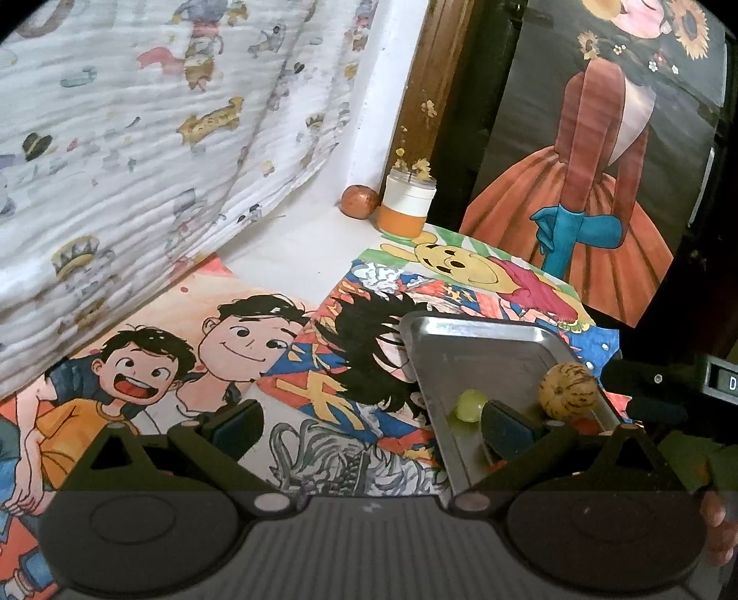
which one is more distant pixel column 275, row 138 or pixel column 94, row 394 Pixel column 275, row 138.
how far is it pixel column 554, row 334 to pixel column 479, row 227
I need it in m. Roughly 0.511 meters.
Quick sanity check: pixel column 103, row 343 more than 0.32 meters out from the camera? No.
Distance, pixel column 103, row 343 to pixel column 94, row 394 (m)? Roughly 0.048 meters.
Estimate the distance that separates pixel column 275, row 138 and pixel column 526, row 431. I need it in m. Roughly 0.343 meters.
